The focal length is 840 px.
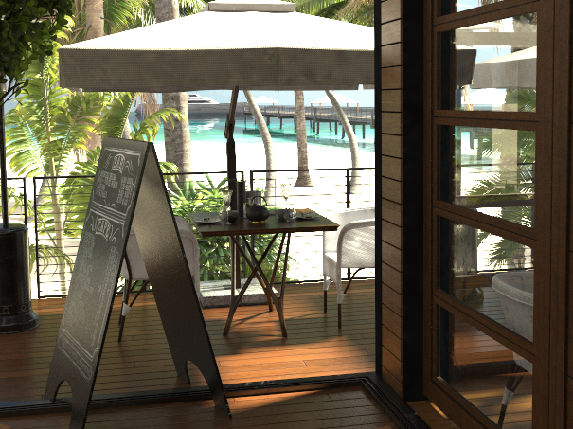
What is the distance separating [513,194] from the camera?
3.37m

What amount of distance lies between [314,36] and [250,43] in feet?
1.52

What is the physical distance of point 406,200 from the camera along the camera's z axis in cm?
429

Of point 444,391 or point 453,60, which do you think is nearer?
point 453,60

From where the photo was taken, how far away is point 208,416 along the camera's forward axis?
4291 millimetres

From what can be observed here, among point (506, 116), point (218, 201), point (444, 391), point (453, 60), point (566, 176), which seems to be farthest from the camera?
point (218, 201)

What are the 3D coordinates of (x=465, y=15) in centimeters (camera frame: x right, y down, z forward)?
(80, -89, 371)

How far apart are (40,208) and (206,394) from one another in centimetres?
969

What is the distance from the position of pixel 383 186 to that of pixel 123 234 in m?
1.44

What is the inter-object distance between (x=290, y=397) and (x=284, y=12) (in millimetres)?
2529

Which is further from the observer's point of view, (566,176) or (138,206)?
(138,206)

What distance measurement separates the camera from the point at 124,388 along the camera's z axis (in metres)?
4.72

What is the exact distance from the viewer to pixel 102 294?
13.2ft

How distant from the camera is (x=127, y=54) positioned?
451cm

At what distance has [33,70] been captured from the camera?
12443mm

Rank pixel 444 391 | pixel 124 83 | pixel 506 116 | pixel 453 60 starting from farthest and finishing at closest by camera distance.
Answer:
pixel 124 83 → pixel 444 391 → pixel 453 60 → pixel 506 116

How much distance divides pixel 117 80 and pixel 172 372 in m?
1.73

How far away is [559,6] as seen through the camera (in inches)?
114

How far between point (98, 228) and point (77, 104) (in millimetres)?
8266

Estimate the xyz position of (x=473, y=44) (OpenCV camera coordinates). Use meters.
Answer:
(0.83, -0.75, 3.68)

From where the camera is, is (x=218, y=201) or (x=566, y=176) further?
(x=218, y=201)

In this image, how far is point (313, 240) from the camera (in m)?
22.0

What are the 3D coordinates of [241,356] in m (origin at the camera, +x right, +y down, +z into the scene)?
(-0.28, 0.88, 5.26)
